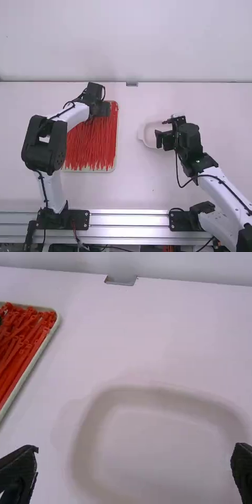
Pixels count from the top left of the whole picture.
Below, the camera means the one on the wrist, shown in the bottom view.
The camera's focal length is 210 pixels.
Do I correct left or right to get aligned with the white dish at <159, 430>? right
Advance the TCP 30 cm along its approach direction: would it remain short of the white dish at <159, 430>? No
